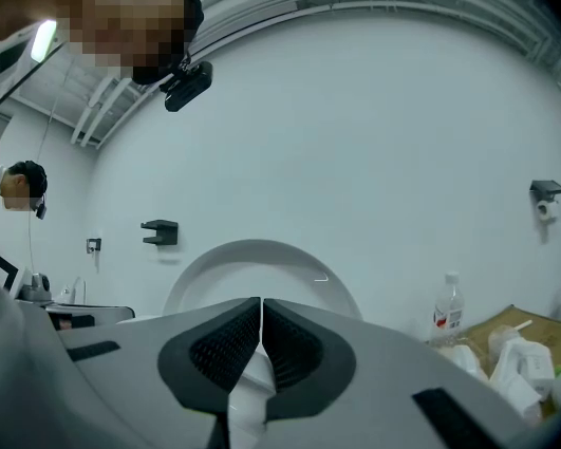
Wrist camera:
the lid located at x=259, y=262 depth value = 25.7 centimetres
point x=117, y=185 depth value = 90.6 centimetres
point x=274, y=207 depth value = 50.9 centimetres
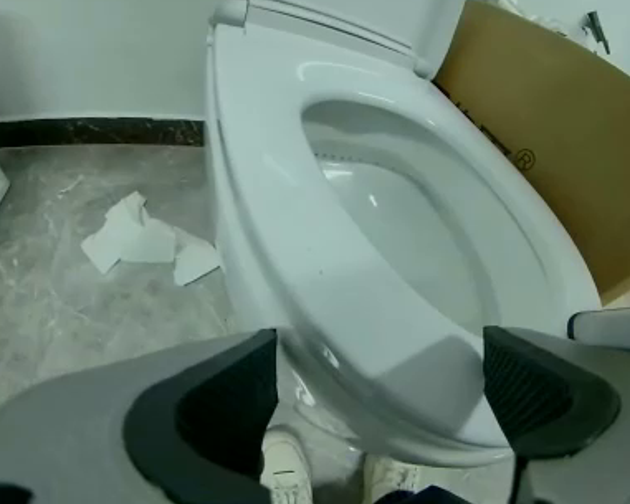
point x=612, y=128 depth value = 13.9 centimetres
point x=463, y=128 depth value = 28.7 centimetres
point x=422, y=60 depth value = 34.3 centimetres
